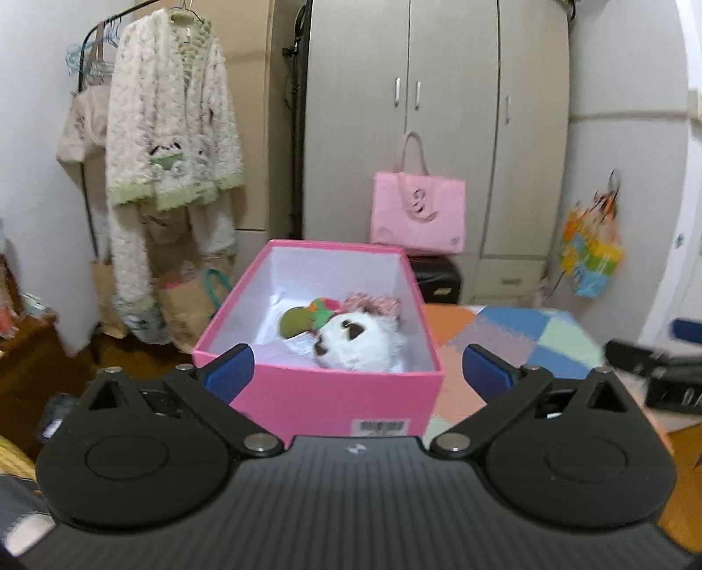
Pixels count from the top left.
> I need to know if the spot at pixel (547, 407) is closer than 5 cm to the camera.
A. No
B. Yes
A
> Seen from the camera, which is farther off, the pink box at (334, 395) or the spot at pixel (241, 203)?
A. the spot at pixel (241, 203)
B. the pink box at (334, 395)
A
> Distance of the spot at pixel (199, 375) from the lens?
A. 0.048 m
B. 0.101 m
B
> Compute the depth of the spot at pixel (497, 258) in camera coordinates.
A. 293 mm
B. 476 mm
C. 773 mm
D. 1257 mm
D
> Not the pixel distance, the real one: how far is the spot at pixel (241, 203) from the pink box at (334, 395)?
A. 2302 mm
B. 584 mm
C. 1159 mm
C
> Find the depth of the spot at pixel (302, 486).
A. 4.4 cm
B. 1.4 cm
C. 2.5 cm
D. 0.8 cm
A
